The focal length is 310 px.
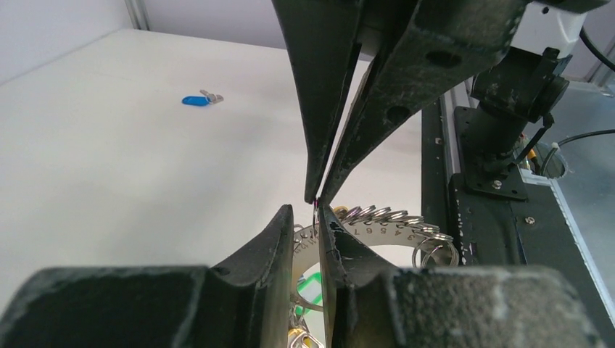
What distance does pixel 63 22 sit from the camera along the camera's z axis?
0.608m

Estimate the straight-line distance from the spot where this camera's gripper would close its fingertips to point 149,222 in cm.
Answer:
25.2

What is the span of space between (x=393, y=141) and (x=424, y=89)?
37.7cm

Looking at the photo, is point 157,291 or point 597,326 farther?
point 597,326

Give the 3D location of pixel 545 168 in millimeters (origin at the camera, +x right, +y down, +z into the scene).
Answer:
(315, -11, 416)

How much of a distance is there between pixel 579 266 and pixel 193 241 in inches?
15.14

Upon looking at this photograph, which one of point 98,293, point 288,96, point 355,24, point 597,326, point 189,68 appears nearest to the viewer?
point 98,293

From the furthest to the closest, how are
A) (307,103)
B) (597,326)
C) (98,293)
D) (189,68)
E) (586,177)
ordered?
(189,68) → (586,177) → (597,326) → (307,103) → (98,293)

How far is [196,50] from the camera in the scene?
2.187 ft

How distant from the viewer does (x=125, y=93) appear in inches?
20.73

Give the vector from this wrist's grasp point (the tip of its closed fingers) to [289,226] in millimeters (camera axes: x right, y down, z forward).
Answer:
(-6, 2, -31)

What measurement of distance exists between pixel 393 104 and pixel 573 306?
0.257 ft

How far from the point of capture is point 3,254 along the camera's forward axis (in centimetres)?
29.8

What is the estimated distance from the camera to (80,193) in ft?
1.174

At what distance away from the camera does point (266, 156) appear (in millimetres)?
418

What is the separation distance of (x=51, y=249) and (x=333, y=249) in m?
0.340

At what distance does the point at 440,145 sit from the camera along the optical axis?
0.466 m

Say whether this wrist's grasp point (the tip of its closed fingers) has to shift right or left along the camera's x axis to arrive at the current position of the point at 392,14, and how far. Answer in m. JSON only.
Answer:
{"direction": "right", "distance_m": 0.025}

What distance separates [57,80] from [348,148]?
25.33 inches

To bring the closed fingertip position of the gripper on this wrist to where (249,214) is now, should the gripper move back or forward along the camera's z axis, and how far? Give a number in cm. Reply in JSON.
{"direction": "forward", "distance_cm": 19.5}

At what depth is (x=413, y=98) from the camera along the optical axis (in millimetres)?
95

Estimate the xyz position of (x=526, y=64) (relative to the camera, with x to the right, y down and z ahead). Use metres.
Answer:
(0.226, -0.118, 0.324)

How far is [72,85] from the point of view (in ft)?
1.760

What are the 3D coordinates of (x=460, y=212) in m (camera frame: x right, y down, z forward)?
(0.170, 0.041, 0.353)

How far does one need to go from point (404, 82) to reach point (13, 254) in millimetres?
390

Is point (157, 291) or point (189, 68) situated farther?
point (189, 68)

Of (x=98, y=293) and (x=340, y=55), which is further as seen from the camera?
(x=340, y=55)
